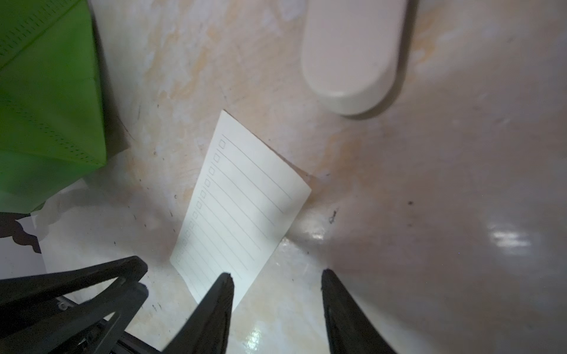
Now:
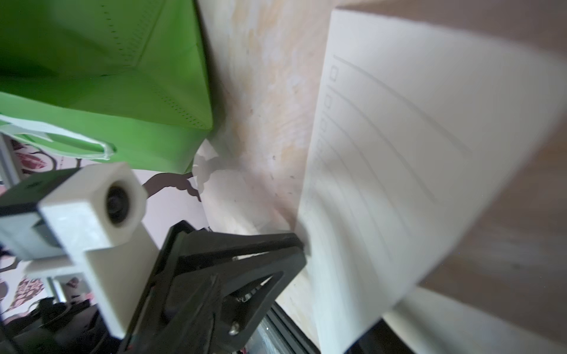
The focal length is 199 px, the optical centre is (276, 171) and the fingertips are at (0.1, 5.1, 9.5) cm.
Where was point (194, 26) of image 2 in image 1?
[92, 59]
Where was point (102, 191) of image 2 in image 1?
out of view
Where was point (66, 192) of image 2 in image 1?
out of view
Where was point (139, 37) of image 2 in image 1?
[4, 47]
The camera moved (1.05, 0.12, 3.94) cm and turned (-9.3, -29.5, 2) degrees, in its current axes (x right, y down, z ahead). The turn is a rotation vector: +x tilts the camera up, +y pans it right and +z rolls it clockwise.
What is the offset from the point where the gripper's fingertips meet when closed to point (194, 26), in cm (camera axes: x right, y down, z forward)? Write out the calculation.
In image 1: (92, 59)
Lens distortion: small
Without the rotation = (92, 59) rotated by (9.3, 29.5, -2) degrees = (218, 54)
Disparity in y = 54 - 26 = 28 px
Pixels from centre = 54 - 171 = -117 px
Depth = (focal length * move down - pixels from centre * move ahead) / disparity = (199 * 0.12 - (-117) * 3.94) / 28 = (23.88 - (-460.98)) / 28 = 484.86 / 28 = 17.3 cm
Right of the camera ~ -7.2 cm
Down from the camera ~ -11.8 cm
Offset = (right, down, depth) - fingertips = (-7.2, -11.8, 17.3) - (0.1, 5.1, 9.5) = (-7.3, -16.9, 7.8) cm
Between the fingers? no
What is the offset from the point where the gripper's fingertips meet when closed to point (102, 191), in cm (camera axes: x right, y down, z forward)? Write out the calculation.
In image 1: out of view, so can't triangulate
Depth ~ 8.9 cm
Right of the camera = (x - centre x) * depth / focal length = (102 - 276) * 8.9 / 199 = -7.8 cm
Down from the camera = (y - centre y) * depth / focal length = (191 - 171) * 8.9 / 199 = 0.9 cm
Offset = (right, down, depth) - fingertips = (-7.8, 0.9, 8.9) - (0.1, 5.1, 9.5) = (-7.9, -4.2, -0.6) cm
Between the fingers? no
